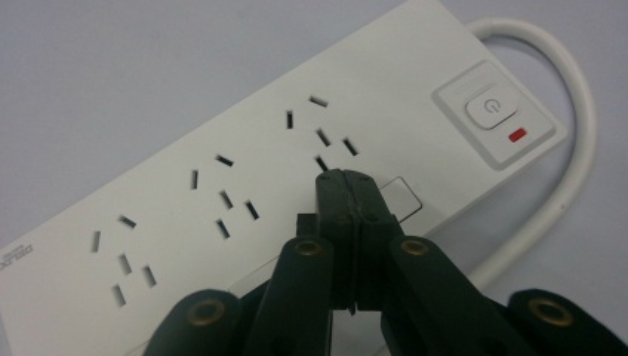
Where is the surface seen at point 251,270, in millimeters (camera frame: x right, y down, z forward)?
(-22, 33, 115)

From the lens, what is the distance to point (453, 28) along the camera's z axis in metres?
0.135

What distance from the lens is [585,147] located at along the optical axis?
13.3 cm

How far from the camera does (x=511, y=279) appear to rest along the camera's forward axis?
0.125 meters

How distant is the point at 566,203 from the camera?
0.402 feet

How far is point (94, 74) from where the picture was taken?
0.179 m

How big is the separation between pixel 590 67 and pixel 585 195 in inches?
2.45

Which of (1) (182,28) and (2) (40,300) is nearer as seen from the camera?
(2) (40,300)

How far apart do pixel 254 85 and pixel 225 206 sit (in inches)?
2.86

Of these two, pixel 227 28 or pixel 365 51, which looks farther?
pixel 227 28

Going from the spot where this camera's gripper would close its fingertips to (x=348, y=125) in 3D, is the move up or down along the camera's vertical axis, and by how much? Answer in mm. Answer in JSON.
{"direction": "up", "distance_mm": 27}

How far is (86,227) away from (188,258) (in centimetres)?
4.6

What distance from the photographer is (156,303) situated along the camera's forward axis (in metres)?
0.115

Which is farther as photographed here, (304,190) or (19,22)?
(19,22)

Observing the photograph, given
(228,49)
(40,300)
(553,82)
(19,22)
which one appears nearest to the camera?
(40,300)

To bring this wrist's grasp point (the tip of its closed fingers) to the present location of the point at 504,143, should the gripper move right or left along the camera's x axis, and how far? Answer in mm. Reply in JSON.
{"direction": "right", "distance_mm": 61}

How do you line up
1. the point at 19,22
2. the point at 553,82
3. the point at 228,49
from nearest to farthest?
the point at 553,82 < the point at 228,49 < the point at 19,22

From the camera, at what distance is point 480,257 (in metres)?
0.129

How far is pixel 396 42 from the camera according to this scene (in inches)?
5.36

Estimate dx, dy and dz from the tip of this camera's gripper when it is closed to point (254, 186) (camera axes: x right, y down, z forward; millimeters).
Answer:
(-32, -3, 12)

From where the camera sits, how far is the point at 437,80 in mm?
129

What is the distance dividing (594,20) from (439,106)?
4.01 inches

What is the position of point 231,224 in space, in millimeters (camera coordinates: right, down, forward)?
(-31, 18, 120)

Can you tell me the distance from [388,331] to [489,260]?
0.228 ft

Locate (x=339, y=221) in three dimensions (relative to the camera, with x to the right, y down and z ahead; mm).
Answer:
(6, 10, 76)

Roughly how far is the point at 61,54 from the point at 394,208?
20.7 centimetres

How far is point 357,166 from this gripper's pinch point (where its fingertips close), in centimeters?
1.6
